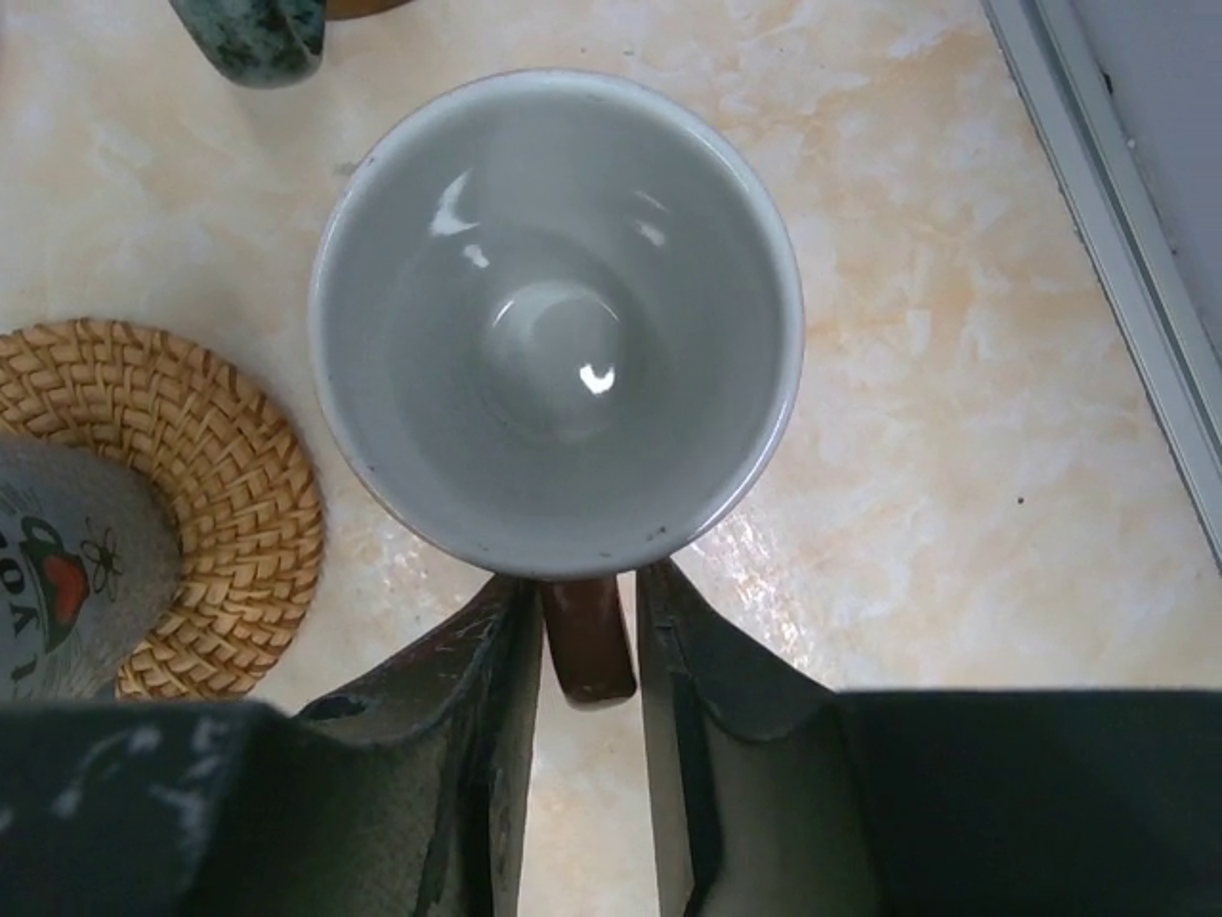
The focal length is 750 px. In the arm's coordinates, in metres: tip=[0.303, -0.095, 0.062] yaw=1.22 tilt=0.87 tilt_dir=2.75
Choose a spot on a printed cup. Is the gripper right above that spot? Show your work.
Printed cup: at (58, 575)
Going straight down, the gripper lands at: (592, 566)
Error right in the image ≈ -0.087 m
Error up in the image ≈ 0.002 m
Image right, in the arm's axes = (cos(yaw), sin(yaw)) = (cos(1.22), sin(1.22)) = (0.344, 0.939)
Image up, in the arm's axes = (-sin(yaw), cos(yaw)) = (-0.939, 0.344)
Move = error right × image right + error up × image up = -0.087 × (0.344, 0.939) + 0.002 × (-0.939, 0.344) = (-0.032, -0.081) m
Goal = tip + move = (0.303, -0.095) + (-0.032, -0.081) = (0.271, -0.176) m
Length of the move = √((-0.032)² + (-0.081)²) = 0.087 m
Lined up (within 0.02 m)? 0.087 ≥ 0.02, so no
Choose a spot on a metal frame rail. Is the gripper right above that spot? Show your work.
Metal frame rail: at (1127, 230)
Going straight down, the gripper lands at: (592, 566)
Error right in the image ≈ 0.147 m
Error up in the image ≈ 0.085 m
Image right, in the arm's axes = (cos(yaw), sin(yaw)) = (cos(1.22), sin(1.22)) = (0.344, 0.939)
Image up, in the arm's axes = (-sin(yaw), cos(yaw)) = (-0.939, 0.344)
Move = error right × image right + error up × image up = 0.147 × (0.344, 0.939) + 0.085 × (-0.939, 0.344) = (-0.029, 0.167) m
Goal = tip + move = (0.303, -0.095) + (-0.029, 0.167) = (0.274, 0.072) m
Length of the move = √((-0.029)² + 0.167²) = 0.169 m
Lined up (within 0.02 m)? 0.169 ≥ 0.02, so no
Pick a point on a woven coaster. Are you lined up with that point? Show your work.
Woven coaster: at (193, 480)
Going straight down, the gripper lands at: (592, 566)
Error right in the image ≈ -0.097 m
Error up in the image ≈ 0.016 m
Image right, in the arm's axes = (cos(yaw), sin(yaw)) = (cos(1.22), sin(1.22)) = (0.344, 0.939)
Image up, in the arm's axes = (-sin(yaw), cos(yaw)) = (-0.939, 0.344)
Move = error right × image right + error up × image up = -0.097 × (0.344, 0.939) + 0.016 × (-0.939, 0.344) = (-0.048, -0.086) m
Goal = tip + move = (0.303, -0.095) + (-0.048, -0.086) = (0.255, -0.181) m
Length of the move = √((-0.048)² + (-0.086)²) = 0.098 m
Lined up (within 0.02 m)? 0.098 ≥ 0.02, so no
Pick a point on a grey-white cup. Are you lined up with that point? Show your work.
Grey-white cup: at (556, 325)
Going straight down, the gripper lands at: (592, 566)
Error right in the image ≈ -0.006 m
Error up in the image ≈ 0.043 m
Image right, in the arm's axes = (cos(yaw), sin(yaw)) = (cos(1.22), sin(1.22)) = (0.344, 0.939)
Image up, in the arm's axes = (-sin(yaw), cos(yaw)) = (-0.939, 0.344)
Move = error right × image right + error up × image up = -0.006 × (0.344, 0.939) + 0.043 × (-0.939, 0.344) = (-0.042, 0.009) m
Goal = tip + move = (0.303, -0.095) + (-0.042, 0.009) = (0.261, -0.086) m
Length of the move = √((-0.042)² + 0.009²) = 0.043 m
Lined up (within 0.02 m)? 0.043 ≥ 0.02, so no
